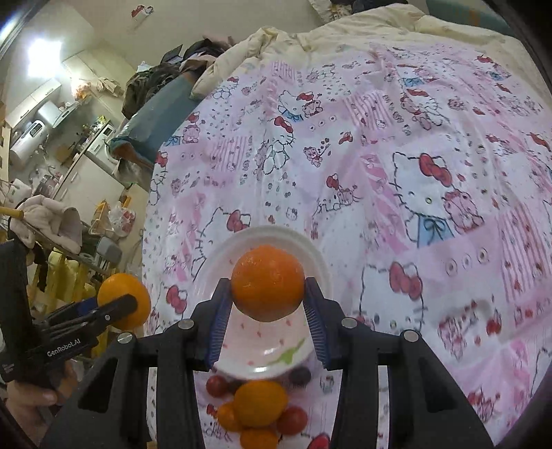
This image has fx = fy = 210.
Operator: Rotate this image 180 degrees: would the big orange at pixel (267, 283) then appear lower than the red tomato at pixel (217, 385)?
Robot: yes
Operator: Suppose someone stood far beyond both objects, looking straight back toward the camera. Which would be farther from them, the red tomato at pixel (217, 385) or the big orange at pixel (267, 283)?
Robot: the big orange
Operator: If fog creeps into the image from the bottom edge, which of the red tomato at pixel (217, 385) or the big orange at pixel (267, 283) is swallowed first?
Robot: the red tomato
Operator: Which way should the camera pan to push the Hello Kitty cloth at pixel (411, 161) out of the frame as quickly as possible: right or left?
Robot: left
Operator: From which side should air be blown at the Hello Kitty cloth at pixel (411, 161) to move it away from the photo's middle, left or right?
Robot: left
